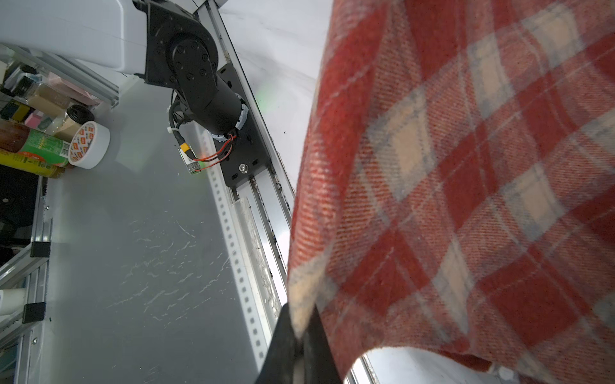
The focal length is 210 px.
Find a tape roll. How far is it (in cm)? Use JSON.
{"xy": [88, 144], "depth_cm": 42.5}
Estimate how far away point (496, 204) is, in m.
0.154
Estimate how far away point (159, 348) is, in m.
0.270
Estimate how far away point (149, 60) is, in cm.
19.5
